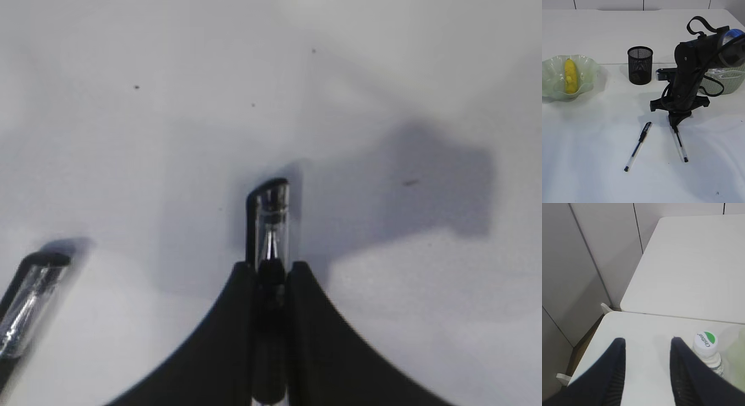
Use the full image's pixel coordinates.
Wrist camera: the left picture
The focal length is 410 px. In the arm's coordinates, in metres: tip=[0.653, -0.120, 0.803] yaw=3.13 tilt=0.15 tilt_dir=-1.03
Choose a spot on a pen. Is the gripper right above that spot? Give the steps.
Pen: at (272, 229)
Where the gripper would land: (269, 264)
Offset right in the image ≈ 0.002 m
Offset up in the image ≈ 0.013 m
Image right, in the arm's axes = (cos(yaw), sin(yaw)) = (cos(3.13), sin(3.13)) = (-1.000, 0.012)
Image up, in the arm's axes = (-sin(yaw), cos(yaw)) = (-0.012, -1.000)
Move = offset right × image right + offset up × image up = 0.002 × (-1.000, 0.012) + 0.013 × (-0.012, -1.000) = (-0.002, -0.013) m
Goal = tip + move = (0.653, -0.120) + (-0.002, -0.013) = (0.651, -0.133) m
Length of the move = √((-0.002)² + (-0.013)²) = 0.013 m
Lined up (within 0.02 m)? 0.013 < 0.02, so yes
